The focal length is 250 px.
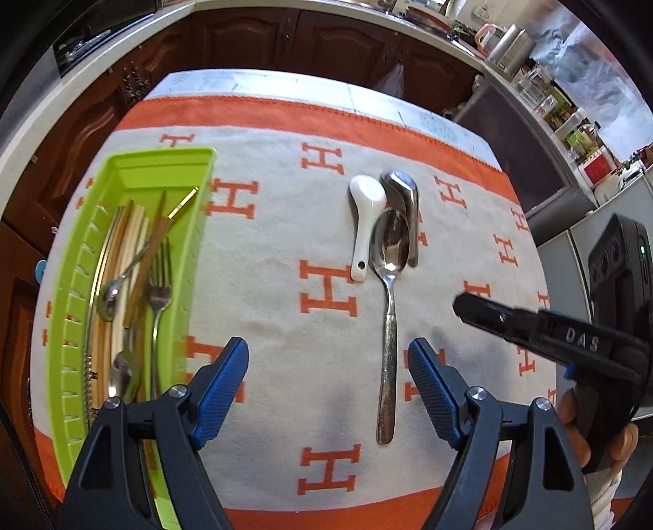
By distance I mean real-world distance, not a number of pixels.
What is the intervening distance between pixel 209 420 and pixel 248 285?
13.0cm

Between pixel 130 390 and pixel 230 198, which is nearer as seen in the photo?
pixel 130 390

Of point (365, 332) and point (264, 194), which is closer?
point (365, 332)

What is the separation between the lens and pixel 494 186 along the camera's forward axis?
13.25 inches

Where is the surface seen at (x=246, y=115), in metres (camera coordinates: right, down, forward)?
(-0.098, -0.203, 0.257)

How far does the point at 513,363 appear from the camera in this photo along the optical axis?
0.741ft

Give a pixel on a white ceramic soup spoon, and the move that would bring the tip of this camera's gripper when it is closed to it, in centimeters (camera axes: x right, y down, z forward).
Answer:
(365,220), offset (3.7, -8.5, 9.0)

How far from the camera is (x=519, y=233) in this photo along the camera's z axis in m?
0.313

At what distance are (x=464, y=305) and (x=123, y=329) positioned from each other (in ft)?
0.824

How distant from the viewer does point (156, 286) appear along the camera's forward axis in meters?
0.165

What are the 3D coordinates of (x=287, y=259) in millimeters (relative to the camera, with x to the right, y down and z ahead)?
(-31, -14, 205)

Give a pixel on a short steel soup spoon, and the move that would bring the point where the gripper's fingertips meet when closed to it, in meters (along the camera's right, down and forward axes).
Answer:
[404, 204], offset (0.080, -0.107, 0.104)

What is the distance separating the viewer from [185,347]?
15.5cm

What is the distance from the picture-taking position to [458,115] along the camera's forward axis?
79.9 centimetres

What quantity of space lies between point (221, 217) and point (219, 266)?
0.153 feet

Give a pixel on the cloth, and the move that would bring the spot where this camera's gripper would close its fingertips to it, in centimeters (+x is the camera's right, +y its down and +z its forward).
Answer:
[286, 252], offset (-3.2, -5.4, 7.6)

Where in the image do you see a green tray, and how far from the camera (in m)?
[135, 171], 0.170 m

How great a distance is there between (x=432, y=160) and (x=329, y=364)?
304 mm

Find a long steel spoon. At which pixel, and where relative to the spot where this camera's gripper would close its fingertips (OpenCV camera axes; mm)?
(389, 310), offset (55, -6, 77)

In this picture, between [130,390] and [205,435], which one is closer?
[205,435]

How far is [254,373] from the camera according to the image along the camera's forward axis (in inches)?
6.62

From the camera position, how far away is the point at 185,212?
0.194 m
